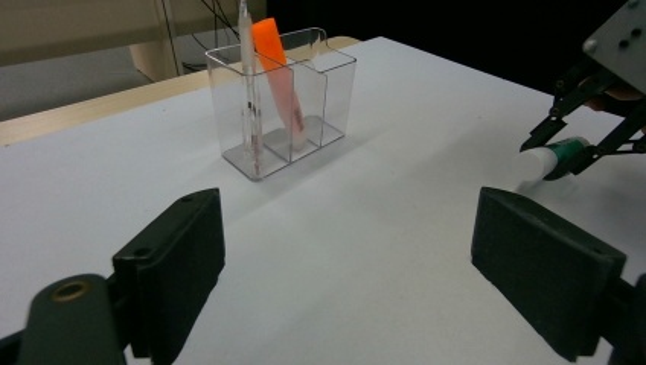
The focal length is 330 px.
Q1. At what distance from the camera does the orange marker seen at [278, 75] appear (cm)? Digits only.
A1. 25.2

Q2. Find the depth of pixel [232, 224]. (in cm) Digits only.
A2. 26.3

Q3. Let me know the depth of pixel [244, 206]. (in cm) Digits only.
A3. 27.9

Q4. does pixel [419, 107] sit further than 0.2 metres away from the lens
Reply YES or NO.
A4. YES

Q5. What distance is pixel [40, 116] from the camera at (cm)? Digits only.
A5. 39.7

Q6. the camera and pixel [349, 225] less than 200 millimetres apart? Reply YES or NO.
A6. NO

